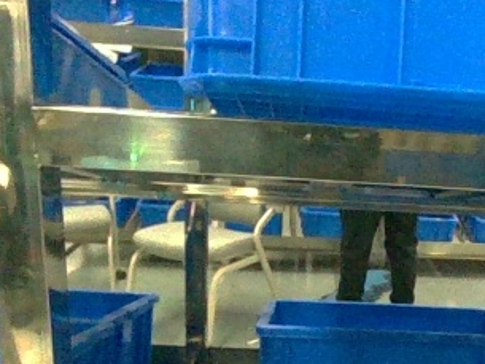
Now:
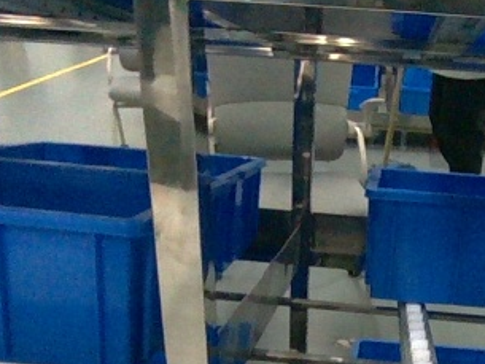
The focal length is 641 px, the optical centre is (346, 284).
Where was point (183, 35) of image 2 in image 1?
[35, 199]
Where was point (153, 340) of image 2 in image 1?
out of view
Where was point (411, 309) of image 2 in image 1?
out of view
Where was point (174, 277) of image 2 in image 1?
out of view
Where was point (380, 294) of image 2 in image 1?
out of view
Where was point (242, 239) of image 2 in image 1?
out of view
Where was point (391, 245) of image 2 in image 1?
out of view
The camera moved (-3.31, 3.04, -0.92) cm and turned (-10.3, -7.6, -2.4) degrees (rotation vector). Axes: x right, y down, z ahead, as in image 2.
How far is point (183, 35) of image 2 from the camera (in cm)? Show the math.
Same point in image 1: (35, 199)
Lens distortion: small
With the camera's turn undone = (35, 199) rotated by (10.3, 7.6, 2.4) degrees = (130, 74)
Disparity in x = 130 - 183 = -53 px
Pixels from centre = 130 - 346 = -216 px
Depth = (focal length · move right - pixels from centre · move ahead) / disparity = (641 · (-3.31) - (-216) · (-0.92)) / (-53) = (-2121.71 - 198.72) / (-53) = -2320.43 / (-53) = 43.8 cm
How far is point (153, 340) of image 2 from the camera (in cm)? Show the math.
Same point in image 1: out of view, so can't triangulate
Depth ≈ 65.8 cm
